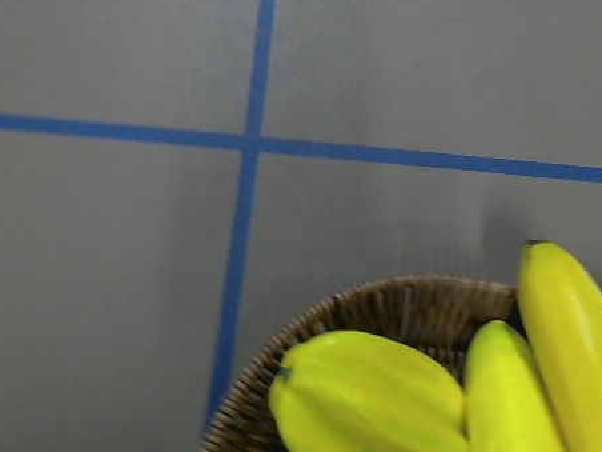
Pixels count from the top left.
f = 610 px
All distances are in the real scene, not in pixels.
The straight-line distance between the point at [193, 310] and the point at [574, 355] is 19.6 centimeters.
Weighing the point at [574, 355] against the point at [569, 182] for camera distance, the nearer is the point at [574, 355].
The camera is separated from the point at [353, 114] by 38.0 centimeters.
